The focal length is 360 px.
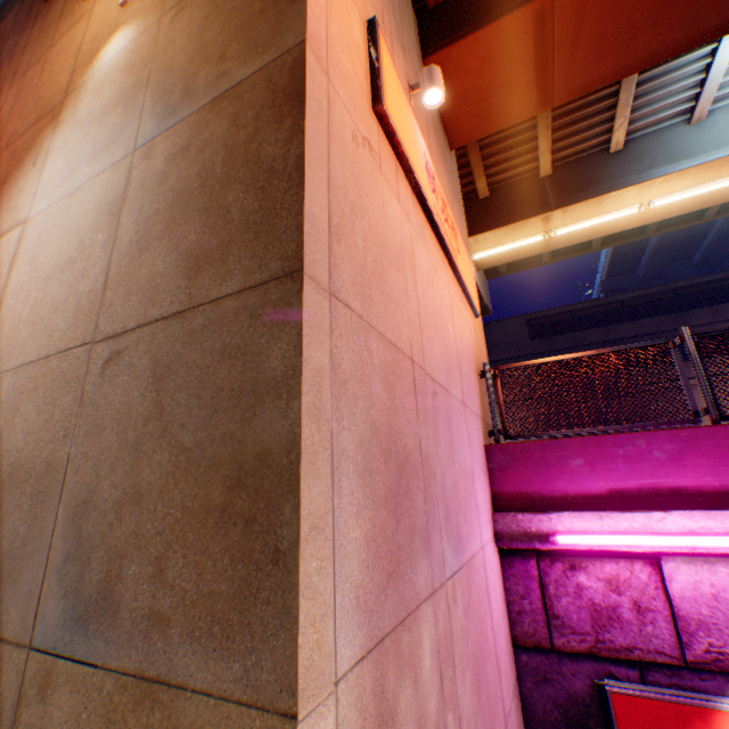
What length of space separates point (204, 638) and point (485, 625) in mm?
3000

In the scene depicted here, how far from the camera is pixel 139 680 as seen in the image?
1.36 metres

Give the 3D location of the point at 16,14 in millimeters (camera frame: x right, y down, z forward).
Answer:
(-6127, -6167, 6418)

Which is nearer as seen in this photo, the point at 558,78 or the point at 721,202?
the point at 558,78

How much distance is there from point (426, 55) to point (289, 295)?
746cm

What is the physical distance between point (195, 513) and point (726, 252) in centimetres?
5629

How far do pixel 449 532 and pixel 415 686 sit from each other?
1128 millimetres

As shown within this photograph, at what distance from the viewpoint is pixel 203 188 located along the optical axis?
2.09m

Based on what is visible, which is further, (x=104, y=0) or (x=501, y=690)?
(x=104, y=0)

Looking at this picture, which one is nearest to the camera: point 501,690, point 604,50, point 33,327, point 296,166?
point 296,166

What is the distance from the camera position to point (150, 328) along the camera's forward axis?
195cm

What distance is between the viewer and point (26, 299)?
9.18 ft

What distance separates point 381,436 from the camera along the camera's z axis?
1972 millimetres

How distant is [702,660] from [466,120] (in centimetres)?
910

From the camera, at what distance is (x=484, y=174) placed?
36.3 feet

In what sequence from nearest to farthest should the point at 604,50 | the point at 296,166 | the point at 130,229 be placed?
1. the point at 296,166
2. the point at 130,229
3. the point at 604,50

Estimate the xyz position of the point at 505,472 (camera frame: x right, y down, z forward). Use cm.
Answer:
(188, 144, 486)

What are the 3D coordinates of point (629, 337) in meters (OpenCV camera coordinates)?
(16.36, -1.65, 22.52)

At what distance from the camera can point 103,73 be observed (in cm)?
344

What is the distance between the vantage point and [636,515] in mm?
3975

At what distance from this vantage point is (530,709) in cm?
408

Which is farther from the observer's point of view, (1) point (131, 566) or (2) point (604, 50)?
(2) point (604, 50)

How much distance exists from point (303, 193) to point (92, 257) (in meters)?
1.76
